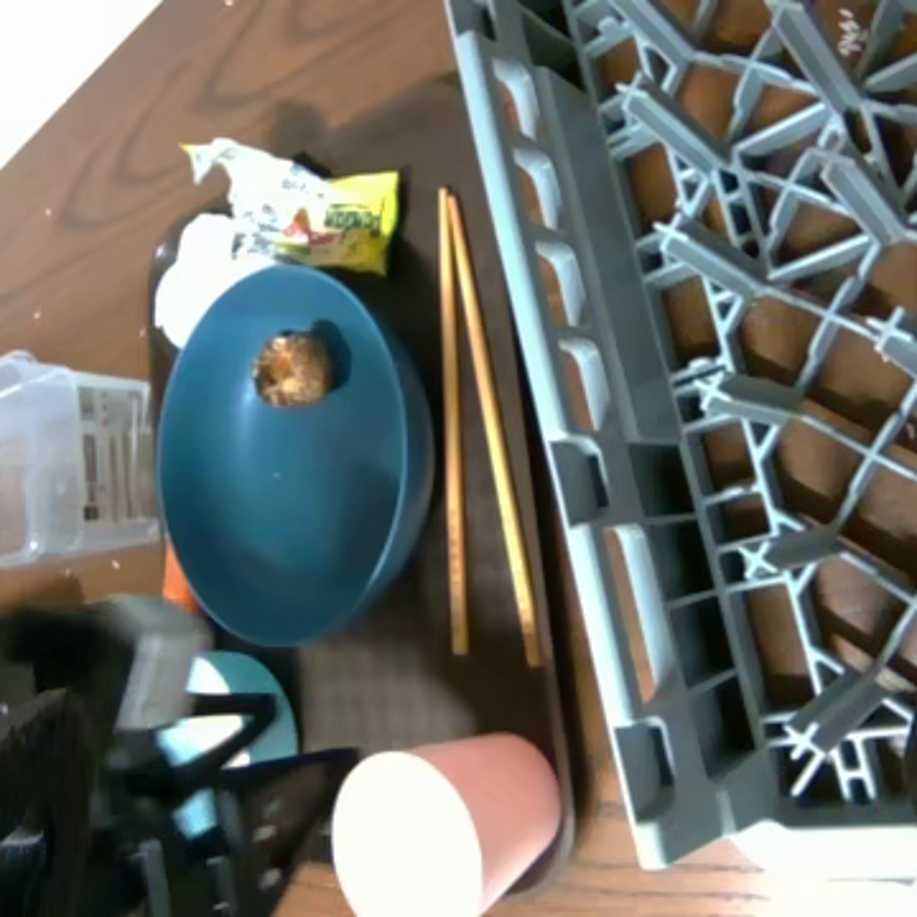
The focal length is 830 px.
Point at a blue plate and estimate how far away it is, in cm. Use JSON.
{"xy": [296, 485], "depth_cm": 49.0}
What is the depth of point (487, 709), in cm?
40.8
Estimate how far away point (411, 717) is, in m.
0.437
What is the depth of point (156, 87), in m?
0.600
